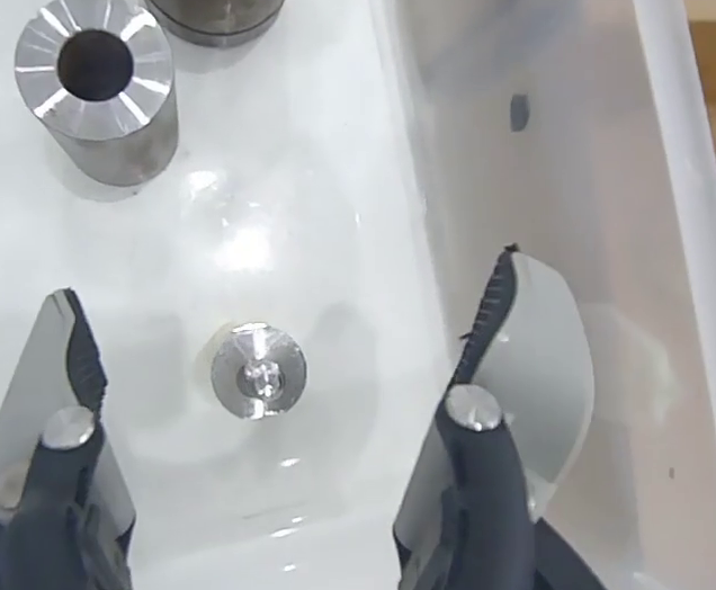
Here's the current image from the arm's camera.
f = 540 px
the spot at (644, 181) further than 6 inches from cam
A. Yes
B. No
B
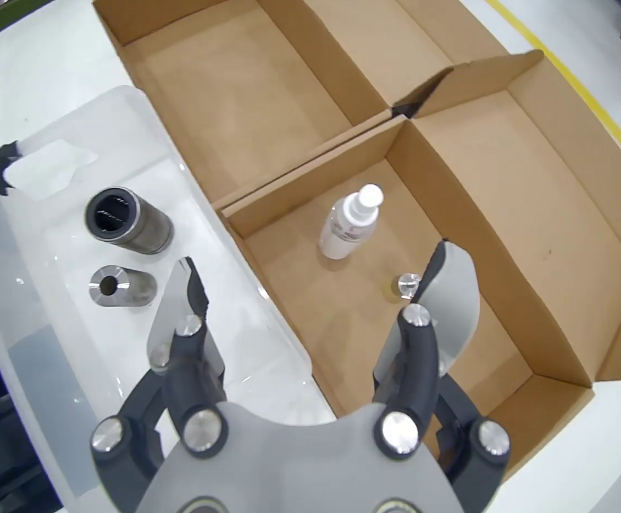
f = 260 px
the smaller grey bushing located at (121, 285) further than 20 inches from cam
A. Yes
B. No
B
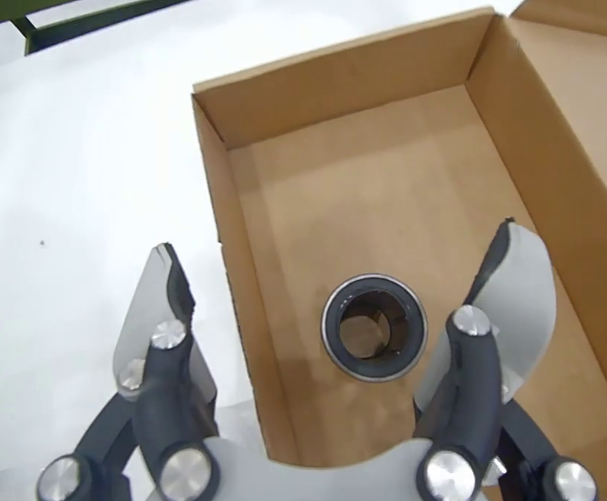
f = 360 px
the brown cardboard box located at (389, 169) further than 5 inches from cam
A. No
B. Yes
B
